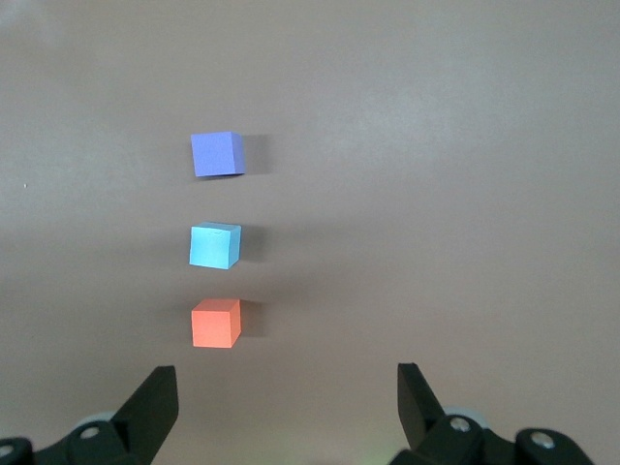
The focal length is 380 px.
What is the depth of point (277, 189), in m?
0.602
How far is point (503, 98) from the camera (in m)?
0.552
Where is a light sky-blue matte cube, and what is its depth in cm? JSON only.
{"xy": [216, 241], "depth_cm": 55.6}
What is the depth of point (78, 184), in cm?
62.1
